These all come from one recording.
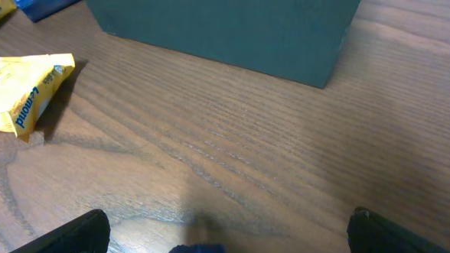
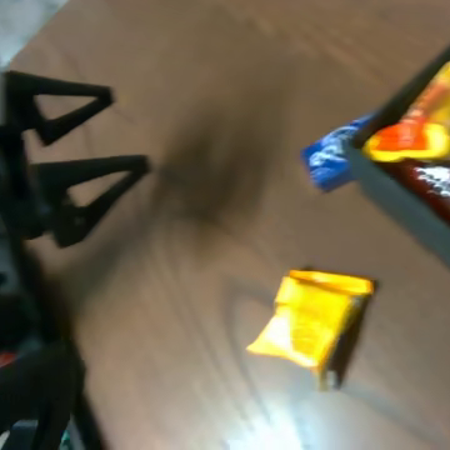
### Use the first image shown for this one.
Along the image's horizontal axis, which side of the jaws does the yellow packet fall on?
left

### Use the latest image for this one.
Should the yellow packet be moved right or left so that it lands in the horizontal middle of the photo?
left

